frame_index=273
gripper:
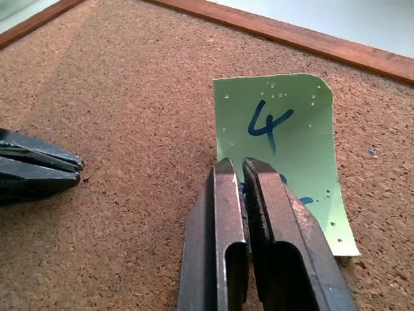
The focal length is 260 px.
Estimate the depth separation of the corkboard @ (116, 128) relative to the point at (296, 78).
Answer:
3.0 cm
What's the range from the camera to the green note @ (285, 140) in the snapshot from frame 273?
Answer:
11.4 cm
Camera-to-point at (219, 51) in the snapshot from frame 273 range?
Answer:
16.3 cm
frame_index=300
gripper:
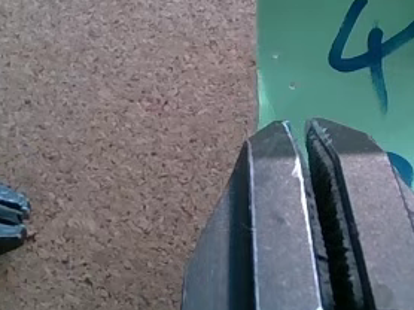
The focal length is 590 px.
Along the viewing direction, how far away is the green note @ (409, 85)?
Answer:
11.6 cm
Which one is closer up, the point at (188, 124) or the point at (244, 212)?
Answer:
the point at (244, 212)
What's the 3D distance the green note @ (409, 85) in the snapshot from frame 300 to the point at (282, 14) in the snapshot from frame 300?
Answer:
2.9 cm
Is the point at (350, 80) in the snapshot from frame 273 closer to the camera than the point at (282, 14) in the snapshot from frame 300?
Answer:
no
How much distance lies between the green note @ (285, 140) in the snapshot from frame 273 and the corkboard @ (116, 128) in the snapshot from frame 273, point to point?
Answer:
8.7 cm
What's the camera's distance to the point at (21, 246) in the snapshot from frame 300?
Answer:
15.9 cm
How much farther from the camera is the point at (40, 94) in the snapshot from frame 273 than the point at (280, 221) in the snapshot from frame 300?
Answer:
9.4 cm
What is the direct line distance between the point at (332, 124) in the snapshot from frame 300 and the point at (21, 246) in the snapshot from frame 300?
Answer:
9.5 cm
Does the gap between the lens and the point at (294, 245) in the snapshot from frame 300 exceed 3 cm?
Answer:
yes
